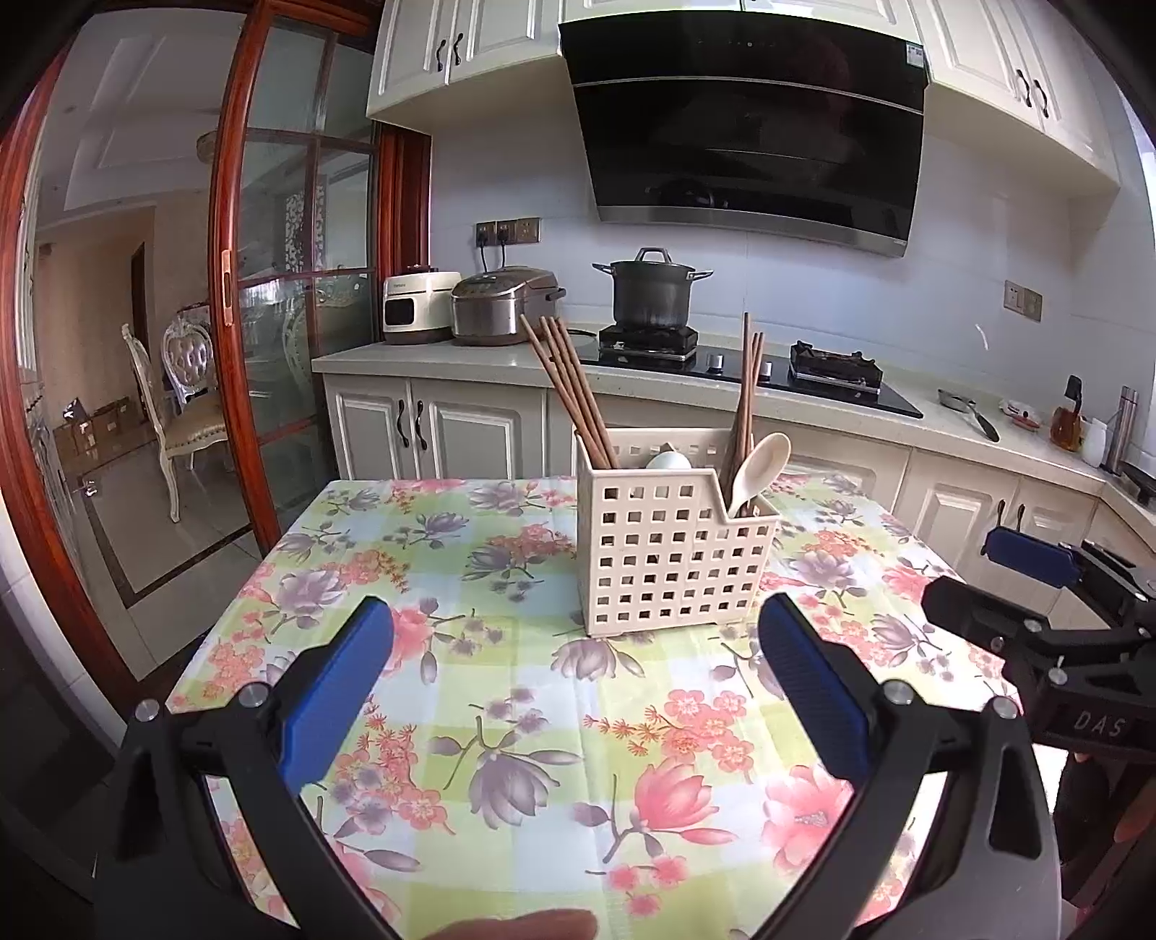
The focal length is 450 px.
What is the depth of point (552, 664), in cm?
31.4
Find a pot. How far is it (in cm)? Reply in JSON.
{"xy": [652, 291], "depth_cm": 95.6}
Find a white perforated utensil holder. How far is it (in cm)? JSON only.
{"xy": [664, 556], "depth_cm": 31.0}
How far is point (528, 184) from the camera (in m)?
1.283
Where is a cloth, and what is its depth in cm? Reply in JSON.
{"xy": [519, 765], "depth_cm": 23.4}
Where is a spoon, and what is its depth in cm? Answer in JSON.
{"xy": [768, 458], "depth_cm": 33.1}
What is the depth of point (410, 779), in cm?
21.4
